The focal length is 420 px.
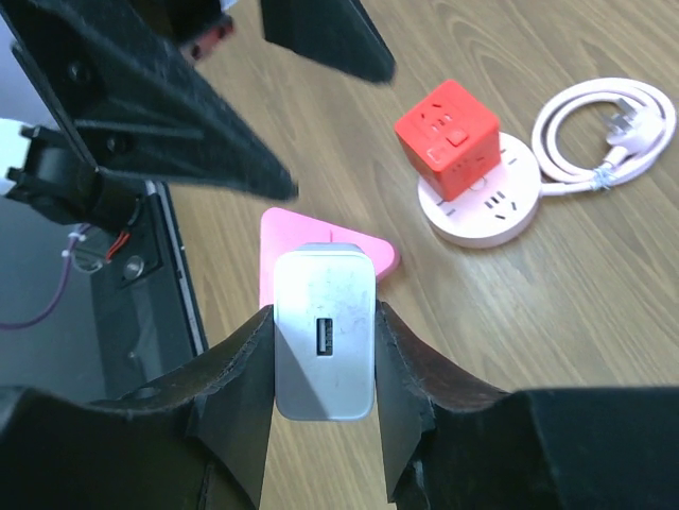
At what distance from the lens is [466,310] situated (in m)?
0.358

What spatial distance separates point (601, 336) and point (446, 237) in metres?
0.142

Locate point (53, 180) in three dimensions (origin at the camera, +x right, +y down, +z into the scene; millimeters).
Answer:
(-287, -78, 413)

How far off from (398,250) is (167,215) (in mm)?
304

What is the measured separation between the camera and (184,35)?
0.192 metres

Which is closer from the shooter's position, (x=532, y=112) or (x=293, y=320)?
(x=293, y=320)

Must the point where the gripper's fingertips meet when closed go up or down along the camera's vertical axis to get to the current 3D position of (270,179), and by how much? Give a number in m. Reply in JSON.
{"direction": "up", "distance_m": 0.047}

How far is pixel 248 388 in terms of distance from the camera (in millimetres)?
100

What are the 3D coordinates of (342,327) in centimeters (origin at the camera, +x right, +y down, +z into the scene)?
(0.0, 2.2, 13.0)

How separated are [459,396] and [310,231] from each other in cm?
32.7

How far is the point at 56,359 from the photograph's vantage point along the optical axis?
1.711ft

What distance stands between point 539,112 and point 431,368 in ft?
1.216

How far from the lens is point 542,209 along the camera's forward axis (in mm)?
356

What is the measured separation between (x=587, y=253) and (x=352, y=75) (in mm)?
246

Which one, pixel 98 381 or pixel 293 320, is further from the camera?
pixel 98 381

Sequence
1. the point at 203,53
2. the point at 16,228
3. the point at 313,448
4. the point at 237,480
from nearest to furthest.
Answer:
the point at 237,480 < the point at 203,53 < the point at 313,448 < the point at 16,228

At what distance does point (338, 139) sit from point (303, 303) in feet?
1.176

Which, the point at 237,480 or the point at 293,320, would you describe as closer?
the point at 237,480

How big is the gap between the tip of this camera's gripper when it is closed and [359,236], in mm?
230

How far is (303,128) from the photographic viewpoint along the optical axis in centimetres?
48.2

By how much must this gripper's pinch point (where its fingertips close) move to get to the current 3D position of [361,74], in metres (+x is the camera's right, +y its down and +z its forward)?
(0.015, -0.108, 0.054)

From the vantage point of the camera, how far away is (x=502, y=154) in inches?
13.89

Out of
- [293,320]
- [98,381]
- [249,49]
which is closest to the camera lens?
[293,320]

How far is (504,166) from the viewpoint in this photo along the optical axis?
0.350 metres

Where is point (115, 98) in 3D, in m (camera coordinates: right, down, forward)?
(-0.080, -0.056, 0.146)

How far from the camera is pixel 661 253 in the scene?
1.031 feet

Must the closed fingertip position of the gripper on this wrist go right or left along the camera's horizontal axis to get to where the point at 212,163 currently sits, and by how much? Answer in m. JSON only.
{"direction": "left", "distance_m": 0.042}
